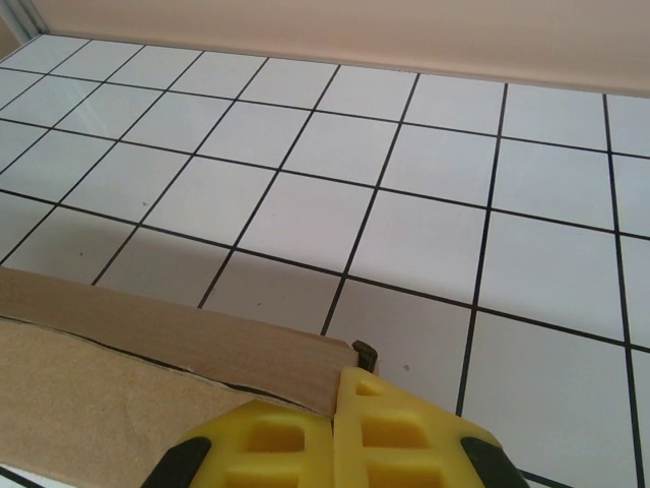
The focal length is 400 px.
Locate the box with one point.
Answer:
[153, 386]

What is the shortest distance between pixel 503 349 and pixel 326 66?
39.6 cm

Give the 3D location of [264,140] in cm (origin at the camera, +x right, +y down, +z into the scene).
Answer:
(-6.4, -11.4, 42.7)

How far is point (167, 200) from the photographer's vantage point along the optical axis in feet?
1.26

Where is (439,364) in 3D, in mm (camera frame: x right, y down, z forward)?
(77, 78, 270)

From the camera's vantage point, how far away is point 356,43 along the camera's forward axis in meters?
0.52

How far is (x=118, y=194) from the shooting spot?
39.6 cm

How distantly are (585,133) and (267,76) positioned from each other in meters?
0.36

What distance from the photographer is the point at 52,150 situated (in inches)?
17.66

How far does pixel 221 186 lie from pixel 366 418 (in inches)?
13.81

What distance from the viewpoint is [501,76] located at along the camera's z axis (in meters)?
0.47

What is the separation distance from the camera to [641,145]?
37.7 cm

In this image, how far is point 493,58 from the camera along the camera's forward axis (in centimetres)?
47.1

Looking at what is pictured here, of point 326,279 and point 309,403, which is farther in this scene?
point 326,279

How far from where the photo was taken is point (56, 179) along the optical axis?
16.50 inches

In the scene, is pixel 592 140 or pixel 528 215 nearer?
pixel 528 215

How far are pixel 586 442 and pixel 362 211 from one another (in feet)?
0.74

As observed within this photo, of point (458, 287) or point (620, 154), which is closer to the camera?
point (458, 287)
